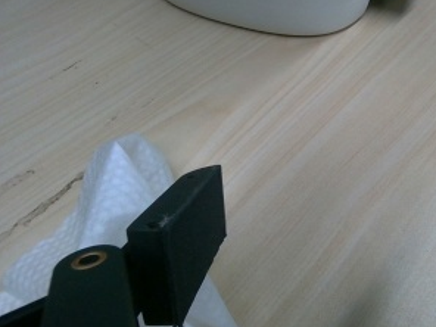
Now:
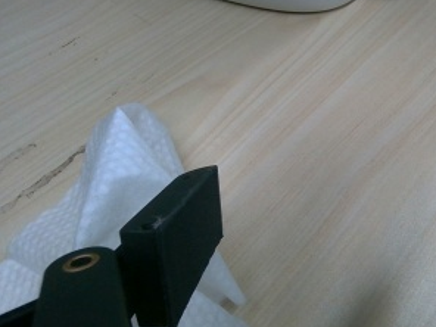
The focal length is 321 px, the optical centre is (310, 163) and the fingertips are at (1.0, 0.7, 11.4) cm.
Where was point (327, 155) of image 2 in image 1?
[327, 183]
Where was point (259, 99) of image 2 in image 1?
[259, 125]
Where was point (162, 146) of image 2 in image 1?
[160, 177]
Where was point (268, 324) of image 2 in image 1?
out of view
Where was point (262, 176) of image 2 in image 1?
[261, 204]
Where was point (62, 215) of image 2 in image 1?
[58, 246]
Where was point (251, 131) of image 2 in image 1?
[250, 158]
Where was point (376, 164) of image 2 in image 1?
[376, 192]
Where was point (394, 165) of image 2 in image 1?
[394, 193]
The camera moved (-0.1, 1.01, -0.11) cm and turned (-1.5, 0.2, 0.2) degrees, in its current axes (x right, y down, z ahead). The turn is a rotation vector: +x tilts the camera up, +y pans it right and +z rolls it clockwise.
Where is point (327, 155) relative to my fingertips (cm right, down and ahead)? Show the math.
Same point in image 1: (327, 183)
Lens distortion: small
Corrected for the turn = (327, 183) rotated by (1.5, -0.2, -0.2) degrees = (326, 175)
Parallax in y = 175 - 155 = 20 px
Pixels from centre = 175 - 163 = 12 px
Depth = (focal length · move down - pixels from centre · move ahead) / parallax = (321 · 1.01 - 12 · (-0.11)) / 20 = (324.21 - (-1.32)) / 20 = 325.53 / 20 = 16.3 cm
Right of the camera = (x - centre x) · depth / focal length = (327 - 310) · 16.3 / 321 = 0.9 cm
Down from the camera = (y - centre y) · depth / focal length = (155 - 163) · 16.3 / 321 = -0.4 cm
From the fingertips = (right, down, depth) - fingertips = (0.9, -0.4, 16.3) - (1.0, 0.7, 11.4) = (-0.1, -1.1, 4.9) cm
Is that point where the fingertips would close? no
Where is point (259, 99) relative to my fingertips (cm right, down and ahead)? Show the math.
Same point in image 1: (259, 125)
Lens distortion: small
Corrected for the turn = (259, 125) rotated by (1.5, -0.2, -0.2) degrees = (258, 117)
Parallax in y = 117 - 99 = 18 px
Pixels from centre = 117 - 163 = -46 px
Depth = (focal length · move down - pixels from centre · move ahead) / parallax = (321 · 1.01 - (-46) · (-0.11)) / 18 = (324.21 - 5.06) / 18 = 319.15 / 18 = 17.7 cm
Right of the camera = (x - centre x) · depth / focal length = (259 - 310) · 17.7 / 321 = -2.8 cm
Down from the camera = (y - centre y) · depth / focal length = (99 - 163) · 17.7 / 321 = -3.5 cm
From the fingertips = (right, down, depth) - fingertips = (-2.8, -3.5, 17.7) - (1.0, 0.7, 11.4) = (-3.8, -4.2, 6.3) cm
Is that point where the fingertips would close? no
